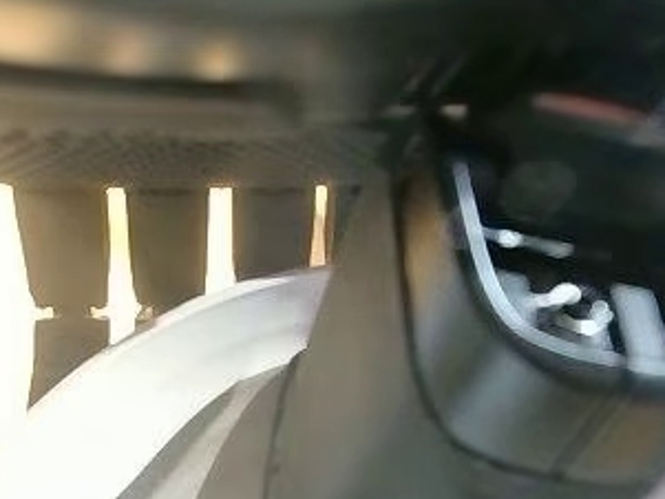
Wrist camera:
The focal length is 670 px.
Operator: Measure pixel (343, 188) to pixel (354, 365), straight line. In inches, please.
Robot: 1.1 inches
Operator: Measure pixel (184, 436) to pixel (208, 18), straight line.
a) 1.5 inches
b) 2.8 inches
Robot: b)
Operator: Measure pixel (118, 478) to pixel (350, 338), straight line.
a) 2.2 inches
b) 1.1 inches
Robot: a)
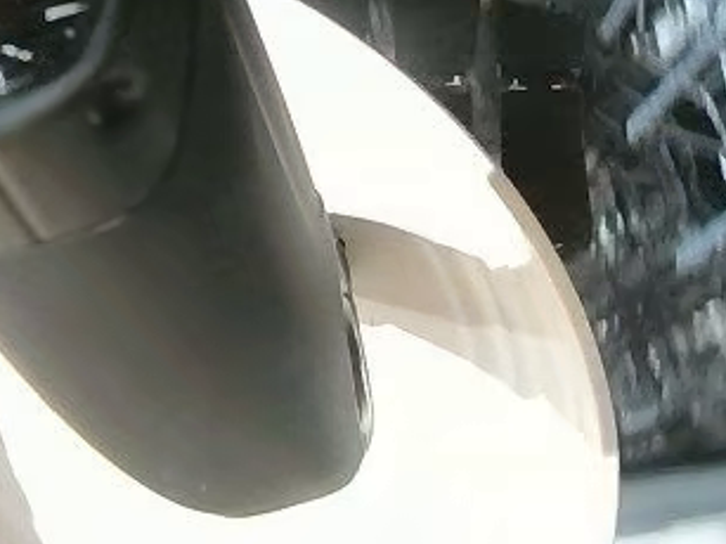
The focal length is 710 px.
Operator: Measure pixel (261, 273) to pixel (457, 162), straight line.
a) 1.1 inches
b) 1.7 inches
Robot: b)
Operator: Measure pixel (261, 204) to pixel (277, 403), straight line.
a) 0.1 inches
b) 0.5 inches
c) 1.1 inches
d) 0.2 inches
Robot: c)
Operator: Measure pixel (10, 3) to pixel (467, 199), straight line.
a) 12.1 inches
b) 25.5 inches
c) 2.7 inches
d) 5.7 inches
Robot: c)
